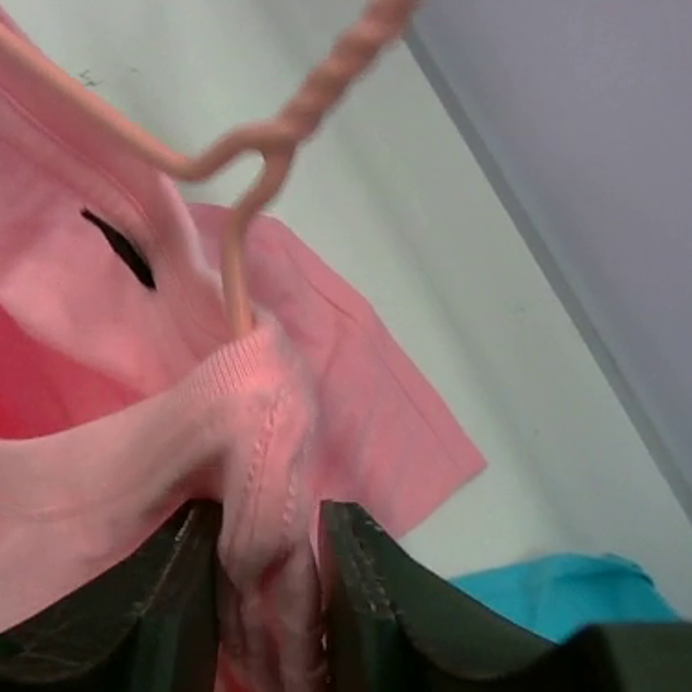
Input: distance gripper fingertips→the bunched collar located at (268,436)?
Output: 32 millimeters
